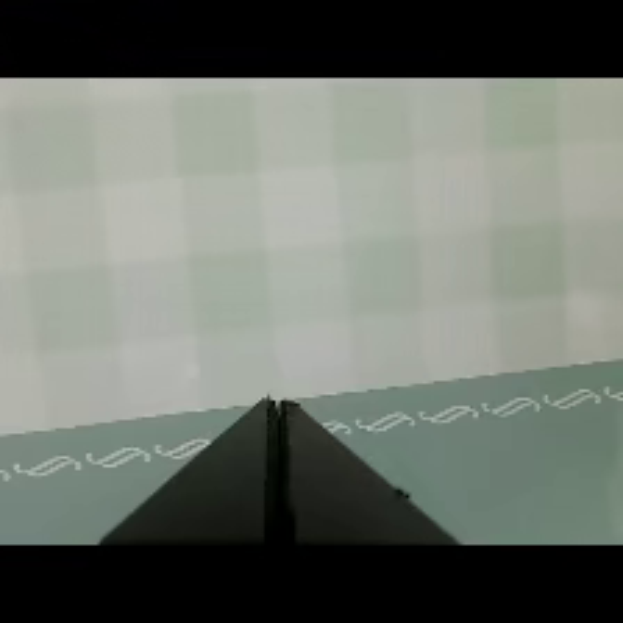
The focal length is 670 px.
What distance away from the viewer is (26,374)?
0.330 m

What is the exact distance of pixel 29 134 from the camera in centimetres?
31.7

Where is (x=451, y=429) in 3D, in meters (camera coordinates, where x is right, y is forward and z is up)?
(0.086, 0.355, -0.057)

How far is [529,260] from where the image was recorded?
350mm

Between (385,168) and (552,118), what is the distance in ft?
0.298

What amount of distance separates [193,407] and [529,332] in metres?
0.181

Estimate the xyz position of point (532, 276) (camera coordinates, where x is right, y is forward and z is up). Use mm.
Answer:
(127, 351, 24)

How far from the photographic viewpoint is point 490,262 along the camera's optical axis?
0.348m

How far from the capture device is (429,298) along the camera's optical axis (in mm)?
347

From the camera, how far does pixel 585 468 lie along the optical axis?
0.365 m

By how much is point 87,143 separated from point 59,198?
0.030 m

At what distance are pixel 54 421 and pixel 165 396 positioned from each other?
0.056 metres

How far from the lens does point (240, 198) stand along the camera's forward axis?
0.331 meters

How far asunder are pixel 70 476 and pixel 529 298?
0.254 metres

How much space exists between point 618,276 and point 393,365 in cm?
13.0

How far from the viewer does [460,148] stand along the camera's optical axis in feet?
1.113

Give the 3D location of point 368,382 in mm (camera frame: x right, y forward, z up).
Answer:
(41, 348, -31)

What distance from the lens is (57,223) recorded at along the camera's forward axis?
1.062 ft
